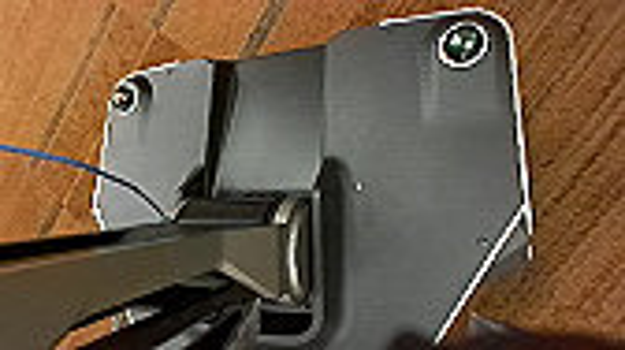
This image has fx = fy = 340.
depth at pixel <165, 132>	21.5 in.
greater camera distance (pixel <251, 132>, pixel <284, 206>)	Pixel <251, 132>.
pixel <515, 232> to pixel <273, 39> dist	25.8 in.
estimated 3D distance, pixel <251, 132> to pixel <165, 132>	5.6 in.
